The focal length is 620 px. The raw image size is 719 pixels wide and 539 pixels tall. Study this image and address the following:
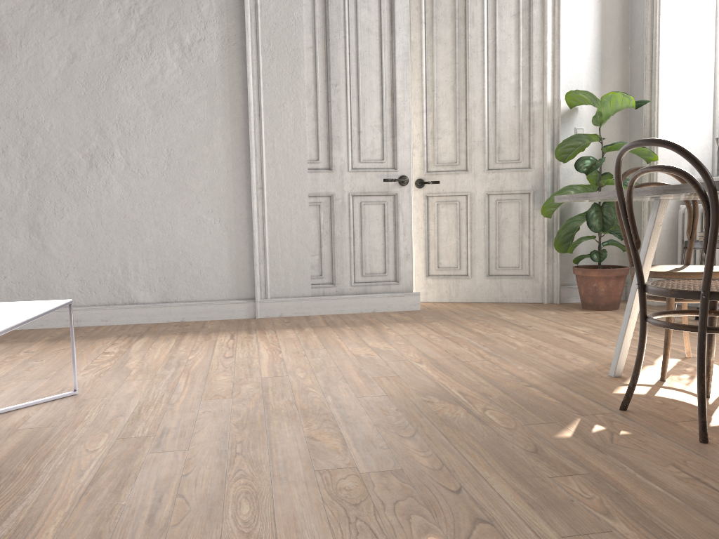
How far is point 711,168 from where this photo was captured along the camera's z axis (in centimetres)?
473

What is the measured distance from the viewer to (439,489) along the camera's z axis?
1.58 metres

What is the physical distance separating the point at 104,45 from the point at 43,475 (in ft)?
11.1

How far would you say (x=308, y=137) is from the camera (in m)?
4.57

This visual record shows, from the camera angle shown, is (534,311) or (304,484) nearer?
(304,484)

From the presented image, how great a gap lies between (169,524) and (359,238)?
3.40 meters

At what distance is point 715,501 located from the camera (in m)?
1.48

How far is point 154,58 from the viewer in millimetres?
4302

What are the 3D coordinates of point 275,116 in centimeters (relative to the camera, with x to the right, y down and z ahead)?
(-60, -114, 448)

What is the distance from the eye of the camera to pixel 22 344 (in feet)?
12.2

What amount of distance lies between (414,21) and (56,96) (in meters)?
2.75

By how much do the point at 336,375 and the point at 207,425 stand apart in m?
0.78

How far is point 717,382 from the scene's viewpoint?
2524mm

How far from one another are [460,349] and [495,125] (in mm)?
2365

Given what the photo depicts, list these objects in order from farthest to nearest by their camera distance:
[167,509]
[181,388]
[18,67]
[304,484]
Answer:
[18,67], [181,388], [304,484], [167,509]

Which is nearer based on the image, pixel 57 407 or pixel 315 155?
pixel 57 407

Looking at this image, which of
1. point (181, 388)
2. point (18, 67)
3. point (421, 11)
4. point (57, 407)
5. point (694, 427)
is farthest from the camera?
point (421, 11)

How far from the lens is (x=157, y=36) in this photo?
4.29 metres

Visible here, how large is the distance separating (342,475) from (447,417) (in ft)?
1.93

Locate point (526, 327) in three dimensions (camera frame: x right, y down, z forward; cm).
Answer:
(105, 33, 390)

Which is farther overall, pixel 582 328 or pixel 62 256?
pixel 62 256

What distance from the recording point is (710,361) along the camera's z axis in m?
2.27

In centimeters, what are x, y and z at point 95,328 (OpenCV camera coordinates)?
(-179, 37, 423)
